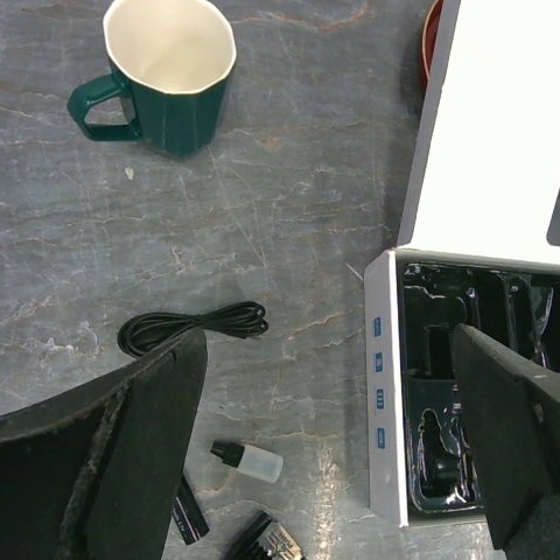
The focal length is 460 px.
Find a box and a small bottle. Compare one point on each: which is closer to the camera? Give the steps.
Box: pixel (557, 168), depth ≈ 38.7 cm
Small bottle: pixel (259, 463), depth ≈ 34.1 cm
Compare the depths: 34.1 < 38.7
Closer: small bottle
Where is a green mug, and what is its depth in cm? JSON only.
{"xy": [170, 47], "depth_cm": 33.7}
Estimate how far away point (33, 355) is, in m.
0.325
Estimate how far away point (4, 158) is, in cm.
35.2
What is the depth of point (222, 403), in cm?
35.7
